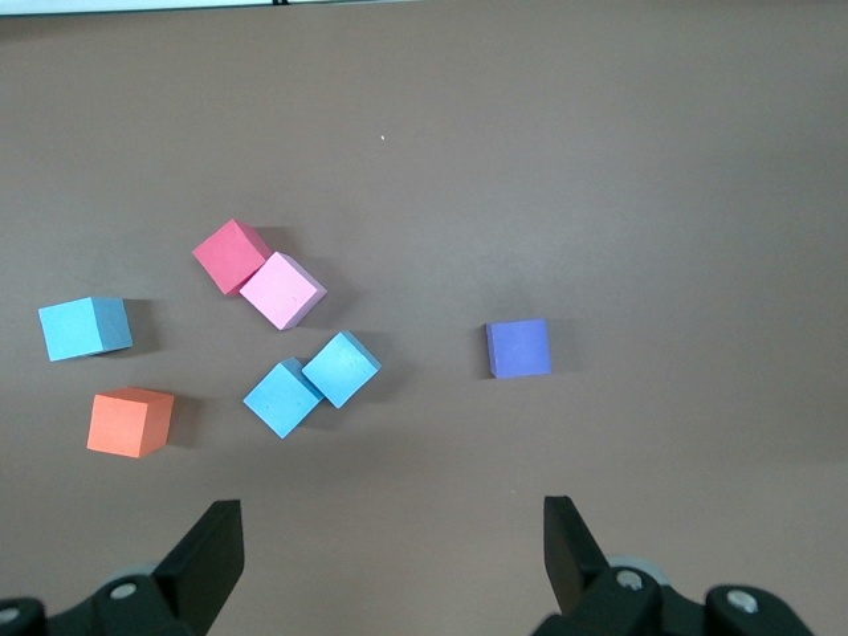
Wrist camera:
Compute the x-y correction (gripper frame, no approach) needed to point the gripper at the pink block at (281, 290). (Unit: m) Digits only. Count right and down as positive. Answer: [-0.143, -0.046]
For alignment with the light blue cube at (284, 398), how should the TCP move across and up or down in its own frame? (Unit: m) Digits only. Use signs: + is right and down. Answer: [-0.141, 0.071]
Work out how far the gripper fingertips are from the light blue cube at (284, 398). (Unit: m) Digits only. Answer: 0.421
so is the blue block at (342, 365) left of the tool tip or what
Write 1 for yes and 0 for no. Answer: 1
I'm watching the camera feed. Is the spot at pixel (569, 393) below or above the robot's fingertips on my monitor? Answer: above
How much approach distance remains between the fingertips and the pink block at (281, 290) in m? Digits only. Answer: 0.401
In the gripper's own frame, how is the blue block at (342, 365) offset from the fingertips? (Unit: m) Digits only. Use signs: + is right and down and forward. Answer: [-0.077, 0.034, 0.392]
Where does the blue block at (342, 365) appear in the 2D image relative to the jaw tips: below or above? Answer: above
